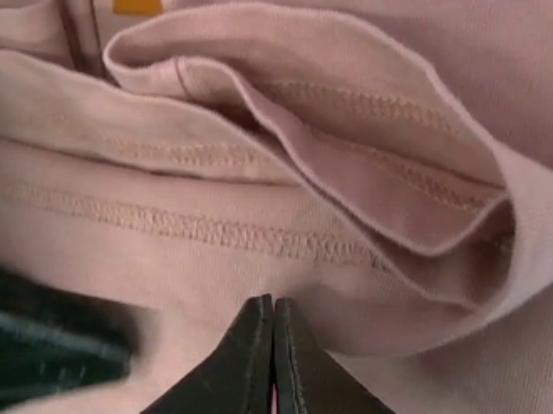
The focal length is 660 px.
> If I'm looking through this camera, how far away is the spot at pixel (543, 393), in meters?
~0.137 m
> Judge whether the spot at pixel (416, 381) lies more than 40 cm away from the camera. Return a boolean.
false
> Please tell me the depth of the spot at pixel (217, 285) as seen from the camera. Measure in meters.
~0.157 m
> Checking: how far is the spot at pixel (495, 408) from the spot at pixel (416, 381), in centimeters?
~1.9 cm
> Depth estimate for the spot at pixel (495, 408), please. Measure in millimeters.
~144 mm
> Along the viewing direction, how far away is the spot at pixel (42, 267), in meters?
~0.175 m
